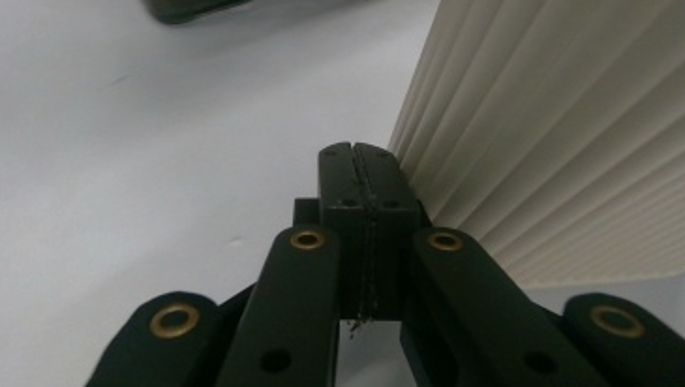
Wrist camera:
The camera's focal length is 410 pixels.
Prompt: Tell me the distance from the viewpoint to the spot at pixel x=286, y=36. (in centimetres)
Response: 14.5 cm

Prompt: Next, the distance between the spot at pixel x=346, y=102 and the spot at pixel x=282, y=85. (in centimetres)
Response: 2.2 cm

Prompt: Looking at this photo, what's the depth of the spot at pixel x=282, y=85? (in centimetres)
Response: 13.5 cm

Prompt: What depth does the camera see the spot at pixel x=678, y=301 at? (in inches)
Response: 4.3 in

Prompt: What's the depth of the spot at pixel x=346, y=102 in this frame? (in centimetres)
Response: 13.5 cm

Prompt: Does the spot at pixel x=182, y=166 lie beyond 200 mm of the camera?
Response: No

